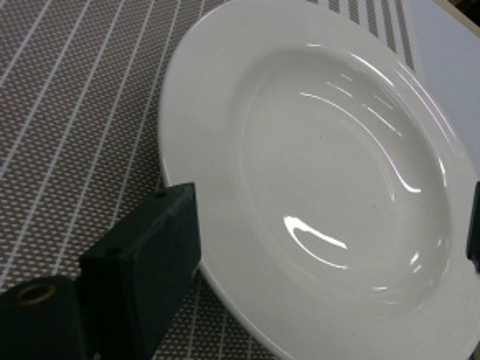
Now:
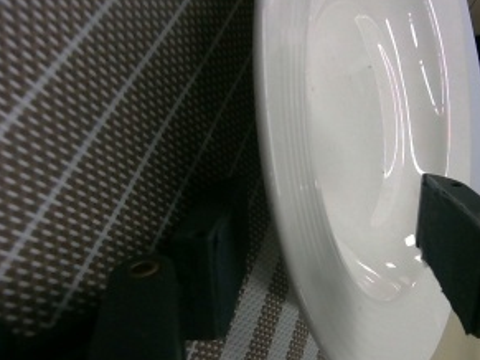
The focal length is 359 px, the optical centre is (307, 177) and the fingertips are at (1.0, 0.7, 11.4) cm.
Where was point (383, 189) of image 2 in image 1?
[383, 218]
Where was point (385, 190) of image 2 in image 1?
[386, 218]
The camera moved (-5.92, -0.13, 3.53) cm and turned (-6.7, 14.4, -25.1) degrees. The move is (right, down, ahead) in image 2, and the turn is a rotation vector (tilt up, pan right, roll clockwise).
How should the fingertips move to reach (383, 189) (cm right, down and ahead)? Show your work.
Match in image 1: (383, 218)
Lens distortion: small
With the camera's turn undone = (383, 218) rotated by (6.7, -14.4, 25.1) degrees = (279, 185)
Shift in x = 279 - 383 = -104 px
Pixels from centre = 279 - 307 = -28 px
Depth = (focal length * move right - pixels from centre * move ahead) / shift = (359 * (-5.92) - (-28) * 3.53) / (-104) = (-2125.28 - (-98.84)) / (-104) = -2026.44 / (-104) = 19.5 cm
Right of the camera = (x - centre x) * depth / focal length = (383 - 307) * 19.5 / 359 = 4.1 cm
Down from the camera = (y - centre y) * depth / focal length = (189 - 177) * 19.5 / 359 = 0.7 cm
From the fingertips = (right, down, depth) - fingertips = (4.1, 0.7, 19.5) - (1.0, 0.7, 11.4) = (3.1, 0.0, 8.1) cm
Between the fingers? no
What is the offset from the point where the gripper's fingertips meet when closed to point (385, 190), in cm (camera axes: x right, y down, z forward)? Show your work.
Match in image 1: (386, 218)
Lens distortion: small
With the camera's turn undone = (386, 218) rotated by (6.7, -14.4, 25.1) degrees = (282, 186)
Shift in x = 282 - 385 = -103 px
Pixels from centre = 282 - 307 = -25 px
Depth = (focal length * move right - pixels from centre * move ahead) / shift = (359 * (-5.92) - (-25) * 3.53) / (-103) = (-2125.28 - (-88.25)) / (-103) = -2037.03 / (-103) = 19.8 cm
Right of the camera = (x - centre x) * depth / focal length = (385 - 307) * 19.8 / 359 = 4.3 cm
Down from the camera = (y - centre y) * depth / focal length = (190 - 177) * 19.8 / 359 = 0.7 cm
From the fingertips = (right, down, depth) - fingertips = (4.3, 0.7, 19.8) - (1.0, 0.7, 11.4) = (3.3, 0.0, 8.4) cm
Between the fingers? no
